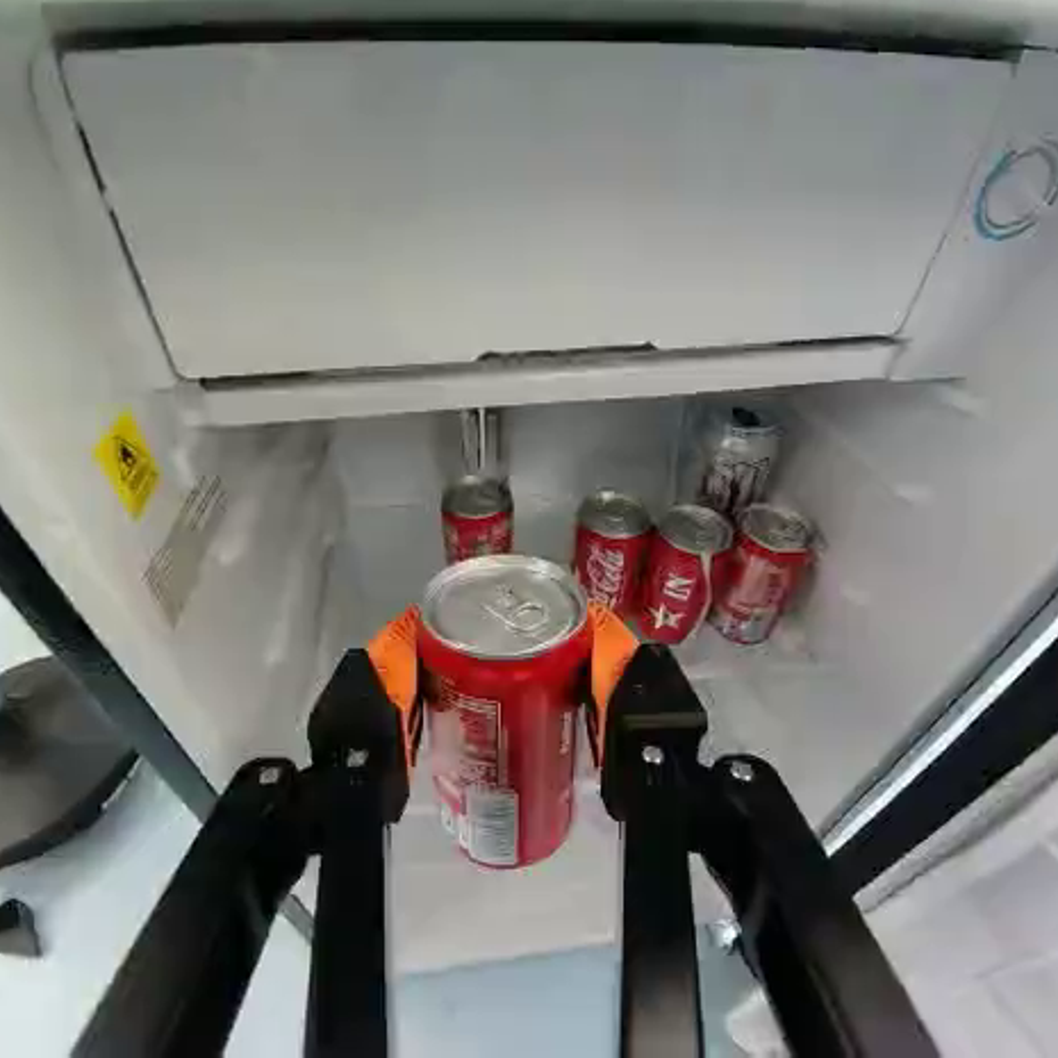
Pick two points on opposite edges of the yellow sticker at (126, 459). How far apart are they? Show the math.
Physical size ≈ 3.2 cm
Endpoints: (107, 425), (149, 501)
Apparent size = √((149 − 107)² + (501 − 425)²) = 87 px
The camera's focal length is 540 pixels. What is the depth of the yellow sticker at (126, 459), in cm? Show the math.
Distance from the camera = focal length × physical size ÷ apparent size = 540 × 3.2 ÷ 87 = 19.9 cm
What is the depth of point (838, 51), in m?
0.178
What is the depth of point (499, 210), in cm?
19.5
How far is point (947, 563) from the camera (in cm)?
30.6
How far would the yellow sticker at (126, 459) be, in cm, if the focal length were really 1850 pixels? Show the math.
Distance from the camera = focal length × physical size ÷ apparent size = 1850 × 3.2 ÷ 87 = 68.0 cm
